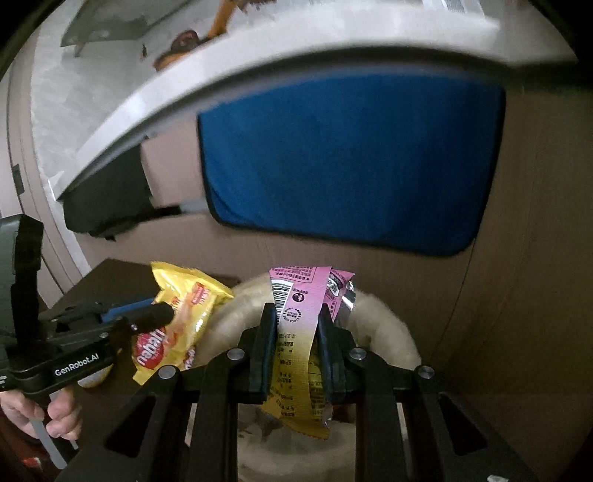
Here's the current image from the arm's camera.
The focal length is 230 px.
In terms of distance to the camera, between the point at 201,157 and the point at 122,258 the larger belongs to the point at 122,258.
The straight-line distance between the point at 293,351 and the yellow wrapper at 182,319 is 100 mm.
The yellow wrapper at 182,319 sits 148 mm from the camera.
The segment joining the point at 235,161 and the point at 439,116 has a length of 238 mm.
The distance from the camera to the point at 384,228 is 251 mm.
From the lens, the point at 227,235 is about 345 mm away.
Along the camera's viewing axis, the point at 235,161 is 260 mm out.
